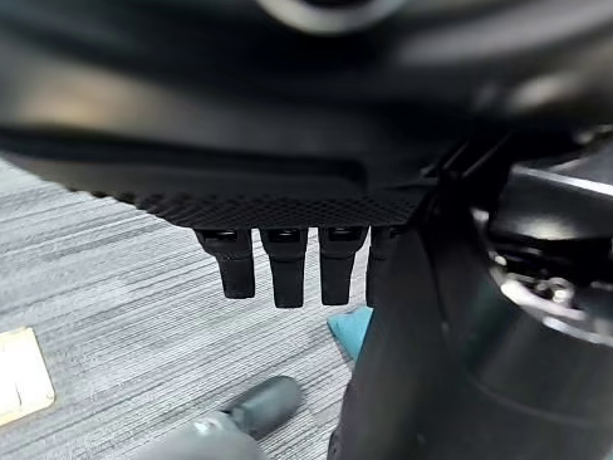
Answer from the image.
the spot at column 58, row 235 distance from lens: 60 cm.
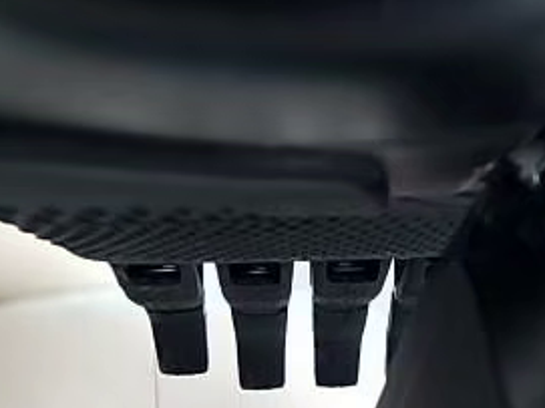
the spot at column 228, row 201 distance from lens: 8 cm.
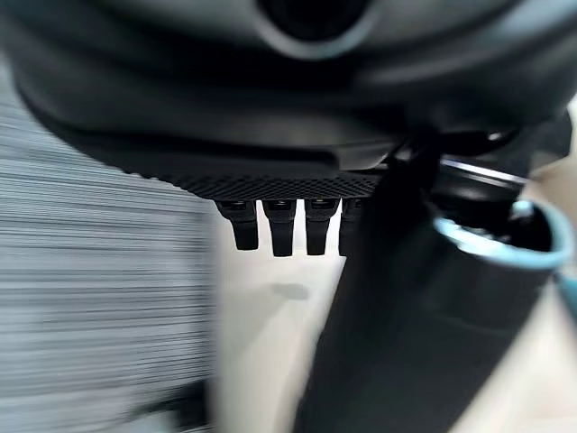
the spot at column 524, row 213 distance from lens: 7 cm.
